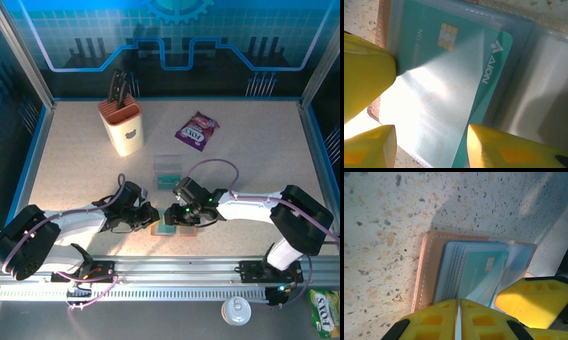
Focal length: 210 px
How far in front of the tool tip does the teal card at column 454, row 61 sit along the approach axis, ignoring sideways offset? (Unit: centimeters) Answer: 1.3
If I wanted my jaws lined up with the teal card at column 454, row 61, how far would I slide sideways? (Unit: centimeters) Answer: 1.0 to the right
How far up or down in the gripper frame must the TCP shift to be aligned with the teal card at column 454, row 61? (Unit: centimeters) Answer: 3.0 up
